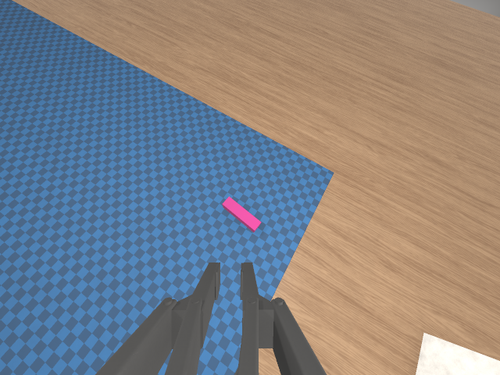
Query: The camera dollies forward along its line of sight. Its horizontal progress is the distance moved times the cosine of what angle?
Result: ~68 degrees
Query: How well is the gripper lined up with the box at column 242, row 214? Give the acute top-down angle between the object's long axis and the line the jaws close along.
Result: ~38 degrees
